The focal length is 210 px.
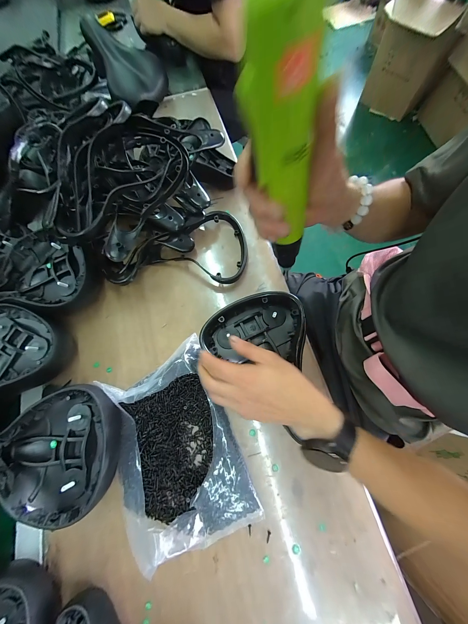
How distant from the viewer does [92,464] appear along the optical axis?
1.042 feet

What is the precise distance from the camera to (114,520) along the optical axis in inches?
13.20

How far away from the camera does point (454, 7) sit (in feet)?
3.792

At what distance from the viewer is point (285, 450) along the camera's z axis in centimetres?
36.0

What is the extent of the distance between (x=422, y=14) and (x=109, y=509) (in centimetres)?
245.9

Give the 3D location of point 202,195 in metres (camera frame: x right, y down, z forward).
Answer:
(-0.066, -0.240, 0.441)

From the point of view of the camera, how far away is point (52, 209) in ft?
1.182

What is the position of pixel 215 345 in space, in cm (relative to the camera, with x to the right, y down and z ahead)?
(-3.2, 5.8, 37.0)

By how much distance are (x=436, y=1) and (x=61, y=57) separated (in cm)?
195.4

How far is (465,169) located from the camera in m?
0.241

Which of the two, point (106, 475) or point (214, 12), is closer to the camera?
point (106, 475)

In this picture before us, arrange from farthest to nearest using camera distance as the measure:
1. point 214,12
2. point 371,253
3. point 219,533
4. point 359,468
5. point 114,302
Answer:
point 214,12, point 371,253, point 114,302, point 219,533, point 359,468

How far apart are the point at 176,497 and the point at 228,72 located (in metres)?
1.116

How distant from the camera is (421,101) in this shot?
148.8 centimetres

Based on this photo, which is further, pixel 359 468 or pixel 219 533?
pixel 219 533

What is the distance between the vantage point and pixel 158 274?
1.530 ft

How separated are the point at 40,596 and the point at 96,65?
1.143m

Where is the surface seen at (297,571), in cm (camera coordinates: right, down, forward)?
(9.2, 37.6, 31.0)

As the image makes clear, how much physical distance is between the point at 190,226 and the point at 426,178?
38.7 centimetres

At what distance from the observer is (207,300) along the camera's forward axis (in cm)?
44.3

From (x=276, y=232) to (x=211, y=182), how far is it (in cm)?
46.2

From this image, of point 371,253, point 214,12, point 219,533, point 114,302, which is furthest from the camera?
point 214,12

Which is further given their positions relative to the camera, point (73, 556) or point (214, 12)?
point (214, 12)
